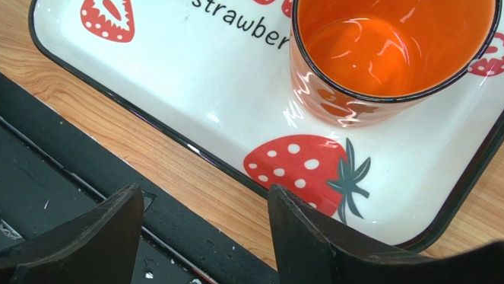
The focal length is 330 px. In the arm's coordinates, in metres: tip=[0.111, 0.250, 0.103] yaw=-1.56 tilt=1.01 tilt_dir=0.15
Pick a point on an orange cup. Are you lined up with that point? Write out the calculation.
Orange cup: at (393, 31)
Going straight down, the gripper lands at: (233, 194)
Gap right in the image ≈ 0.112 m
Gap up in the image ≈ 0.109 m
Image right, in the arm's axes = (cos(yaw), sin(yaw)) = (cos(-1.56), sin(-1.56)) = (0.011, -1.000)
Image up, in the arm's axes = (-sin(yaw), cos(yaw)) = (1.000, 0.011)
Move = gap right × image right + gap up × image up = 0.112 × (0.011, -1.000) + 0.109 × (1.000, 0.011) = (0.110, -0.111) m
New position = tip + move = (0.111, 0.250) + (0.110, -0.111) = (0.221, 0.139) m
Length of the move = √(0.110² + (-0.111)²) = 0.156 m
Lined up (within 0.02 m)? 0.156 ≥ 0.02, so no
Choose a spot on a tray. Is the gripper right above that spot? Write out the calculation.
Tray: at (192, 70)
Going straight down, the gripper lands at: (233, 194)
Gap right in the image ≈ -0.031 m
Gap up in the image ≈ 0.096 m
Image right, in the arm's axes = (cos(yaw), sin(yaw)) = (cos(-1.56), sin(-1.56)) = (0.011, -1.000)
Image up, in the arm's axes = (-sin(yaw), cos(yaw)) = (1.000, 0.011)
Move = gap right × image right + gap up × image up = -0.031 × (0.011, -1.000) + 0.096 × (1.000, 0.011) = (0.096, 0.032) m
New position = tip + move = (0.111, 0.250) + (0.096, 0.032) = (0.207, 0.282) m
Length of the move = √(0.096² + 0.032²) = 0.101 m
Lined up (within 0.02 m)? 0.101 ≥ 0.02, so no
